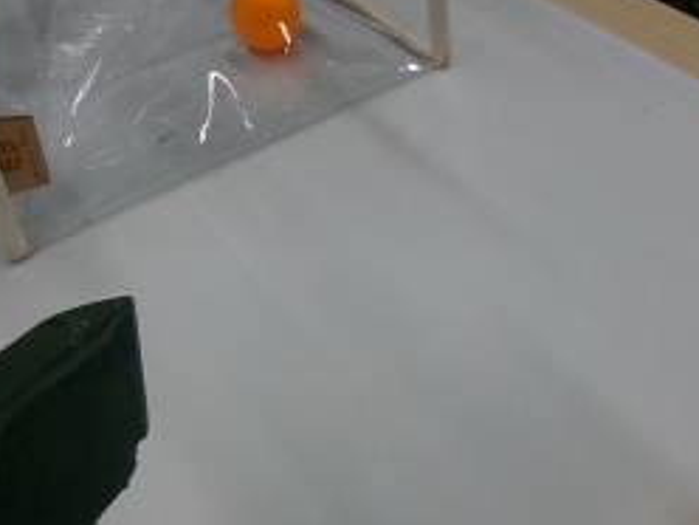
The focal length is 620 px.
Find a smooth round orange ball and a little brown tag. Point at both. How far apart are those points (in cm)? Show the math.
Smooth round orange ball: pixel (266, 4), depth ≈ 34.3 cm
Little brown tag: pixel (12, 131), depth ≈ 24.2 cm
Gap across the image ≈ 12.6 cm
Depth gap = 34.3 - 24.2 = 10.1 cm
Straight-line distance = sqrt(gap across the image^2 + depth gap^2) = sqrt(12.6^2 + 10.1^2) = 16.1 cm
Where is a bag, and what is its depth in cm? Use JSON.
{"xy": [85, 83], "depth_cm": 34.0}
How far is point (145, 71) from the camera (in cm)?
34.7
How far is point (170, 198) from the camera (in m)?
0.28
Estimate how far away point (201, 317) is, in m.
0.24
